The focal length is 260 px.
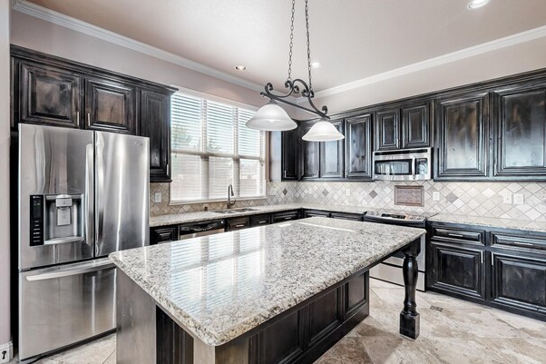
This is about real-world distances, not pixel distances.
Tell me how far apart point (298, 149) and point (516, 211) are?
3.18m

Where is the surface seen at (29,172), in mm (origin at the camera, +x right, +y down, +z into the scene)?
(-1872, -71, 2025)

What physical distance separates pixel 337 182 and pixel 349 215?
98 centimetres

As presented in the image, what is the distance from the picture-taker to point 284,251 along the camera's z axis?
159cm

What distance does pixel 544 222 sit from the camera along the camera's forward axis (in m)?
2.81

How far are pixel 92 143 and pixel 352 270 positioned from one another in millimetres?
2331

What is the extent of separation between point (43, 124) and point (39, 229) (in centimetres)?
93

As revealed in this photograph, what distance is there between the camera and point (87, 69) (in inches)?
99.4

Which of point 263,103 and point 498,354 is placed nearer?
point 498,354

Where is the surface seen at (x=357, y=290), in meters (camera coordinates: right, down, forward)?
(0.80, 1.02, 2.50)

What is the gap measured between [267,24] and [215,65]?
1.31 metres

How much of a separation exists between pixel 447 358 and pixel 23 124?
12.3 feet

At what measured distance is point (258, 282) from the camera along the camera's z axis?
1108 millimetres

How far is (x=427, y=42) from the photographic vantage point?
10.2 ft

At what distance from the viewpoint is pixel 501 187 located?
3129 millimetres

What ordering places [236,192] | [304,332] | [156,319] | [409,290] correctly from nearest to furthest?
1. [156,319]
2. [304,332]
3. [409,290]
4. [236,192]

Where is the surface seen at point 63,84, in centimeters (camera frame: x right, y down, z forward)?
(-193, -90, 242)

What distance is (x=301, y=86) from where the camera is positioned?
4.69 metres

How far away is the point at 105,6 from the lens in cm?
250

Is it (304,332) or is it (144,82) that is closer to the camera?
(304,332)

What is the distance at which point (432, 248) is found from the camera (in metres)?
3.20

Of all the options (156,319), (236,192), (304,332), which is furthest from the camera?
(236,192)

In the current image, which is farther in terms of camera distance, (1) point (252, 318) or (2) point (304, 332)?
(2) point (304, 332)
